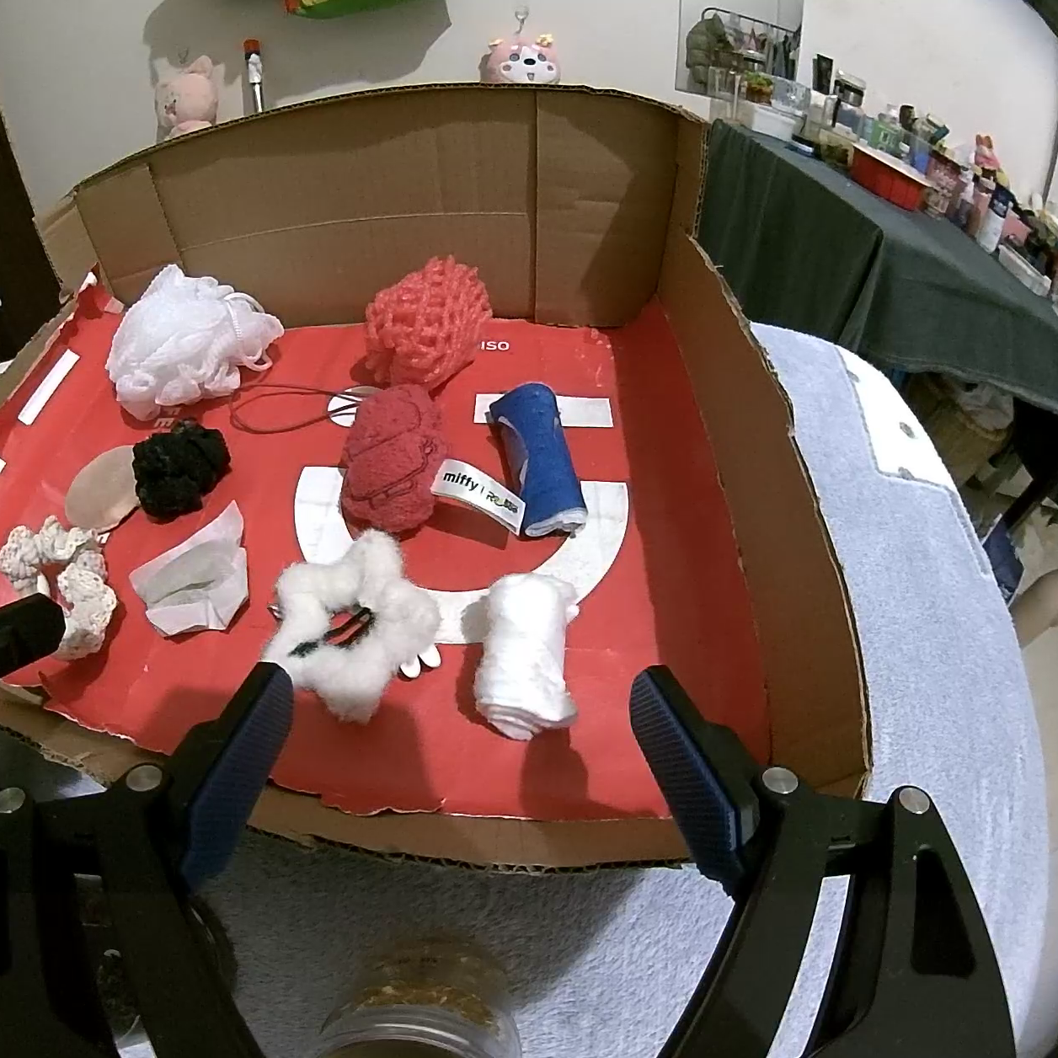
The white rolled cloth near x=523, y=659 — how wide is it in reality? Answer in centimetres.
Approx. 2.4 cm.
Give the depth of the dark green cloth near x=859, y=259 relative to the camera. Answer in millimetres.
Approx. 445 mm.
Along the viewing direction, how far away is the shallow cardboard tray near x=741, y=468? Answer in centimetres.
Approx. 15.5 cm.
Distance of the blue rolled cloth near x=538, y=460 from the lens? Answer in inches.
Approx. 7.8 in.
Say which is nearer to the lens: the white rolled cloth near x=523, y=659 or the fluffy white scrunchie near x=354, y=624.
The white rolled cloth.
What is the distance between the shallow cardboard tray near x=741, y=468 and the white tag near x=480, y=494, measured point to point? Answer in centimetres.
Approx. 9.0 cm.
